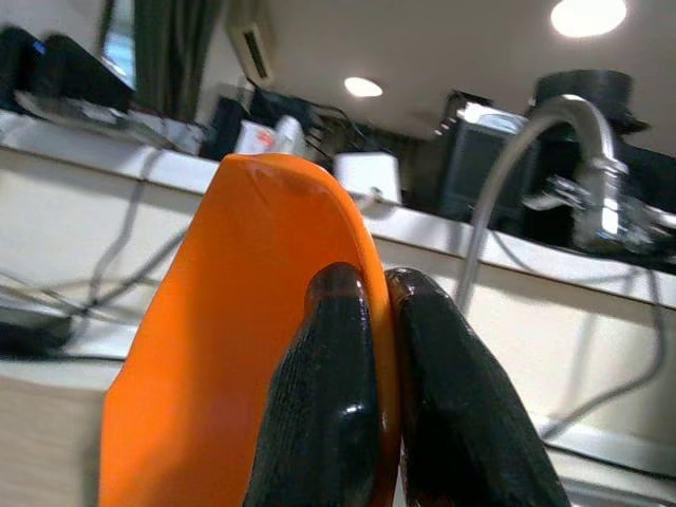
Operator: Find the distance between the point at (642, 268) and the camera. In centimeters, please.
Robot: 47.9 cm
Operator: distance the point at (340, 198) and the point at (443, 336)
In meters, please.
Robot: 0.046 m
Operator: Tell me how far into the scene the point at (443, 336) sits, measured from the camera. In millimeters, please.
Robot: 66 mm
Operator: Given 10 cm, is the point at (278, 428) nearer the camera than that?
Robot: yes
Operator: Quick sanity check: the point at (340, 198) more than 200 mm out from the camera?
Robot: no
